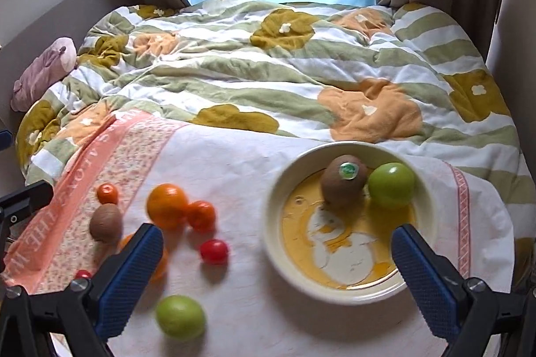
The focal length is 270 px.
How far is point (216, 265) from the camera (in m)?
0.285
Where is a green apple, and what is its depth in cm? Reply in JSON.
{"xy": [391, 182], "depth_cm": 27.2}
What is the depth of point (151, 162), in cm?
40.1
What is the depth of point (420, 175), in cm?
28.8
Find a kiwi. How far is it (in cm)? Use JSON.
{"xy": [342, 182], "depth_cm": 29.1}
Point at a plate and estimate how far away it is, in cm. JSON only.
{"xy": [335, 255], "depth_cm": 27.2}
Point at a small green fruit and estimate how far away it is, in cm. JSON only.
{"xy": [181, 317], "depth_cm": 20.9}
